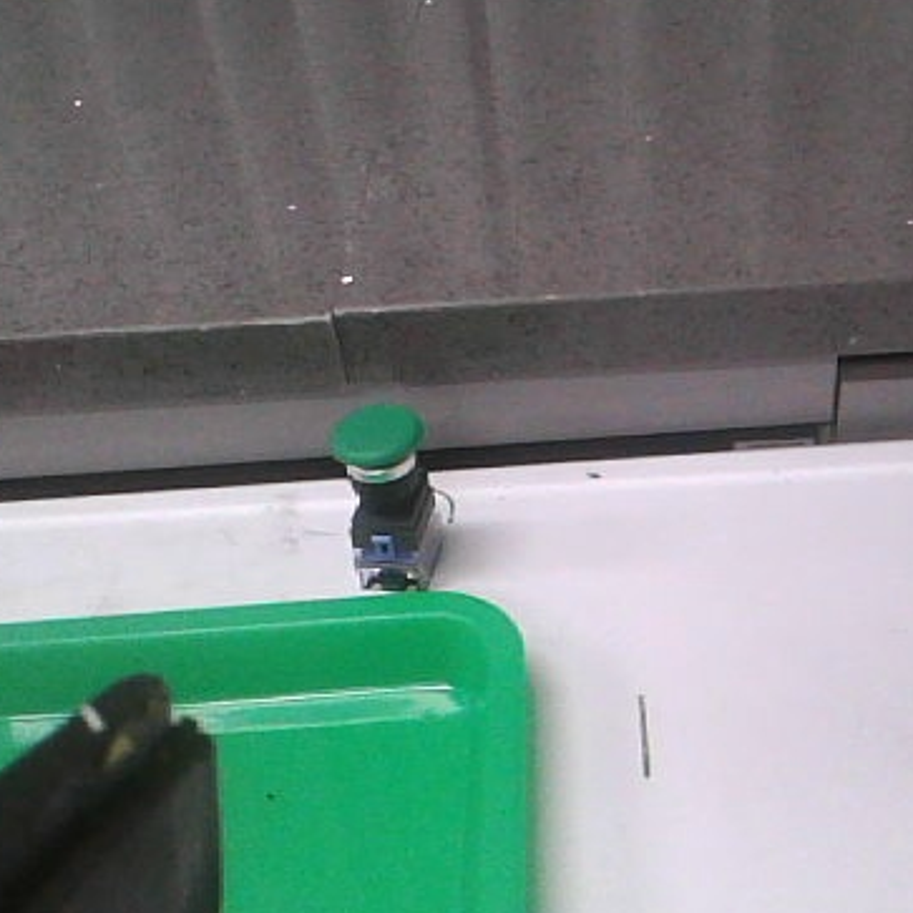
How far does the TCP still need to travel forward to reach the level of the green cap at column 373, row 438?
36.3 centimeters

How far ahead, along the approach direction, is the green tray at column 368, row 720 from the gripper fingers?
29.8 centimeters

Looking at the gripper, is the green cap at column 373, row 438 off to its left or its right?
left

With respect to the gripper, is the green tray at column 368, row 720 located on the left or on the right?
left

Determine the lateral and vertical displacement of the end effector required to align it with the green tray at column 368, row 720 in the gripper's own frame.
7.7 centimeters left and 20.0 centimeters down

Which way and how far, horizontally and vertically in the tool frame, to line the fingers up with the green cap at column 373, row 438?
8.0 centimeters left and 11.2 centimeters down

